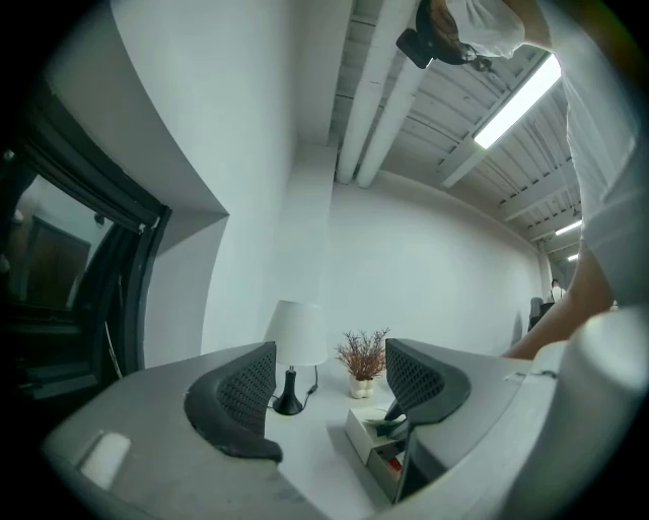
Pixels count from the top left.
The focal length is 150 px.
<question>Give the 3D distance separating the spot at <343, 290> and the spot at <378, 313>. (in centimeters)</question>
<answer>37.8 centimeters</answer>
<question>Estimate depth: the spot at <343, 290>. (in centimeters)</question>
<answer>127.4 centimeters</answer>
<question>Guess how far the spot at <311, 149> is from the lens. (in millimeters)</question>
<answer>1281 millimeters</answer>
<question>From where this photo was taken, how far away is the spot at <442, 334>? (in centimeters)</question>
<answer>128.5 centimeters</answer>
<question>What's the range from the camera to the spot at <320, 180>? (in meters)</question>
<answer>1.222 meters</answer>
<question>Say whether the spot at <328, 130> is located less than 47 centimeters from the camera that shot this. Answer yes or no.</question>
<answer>No</answer>
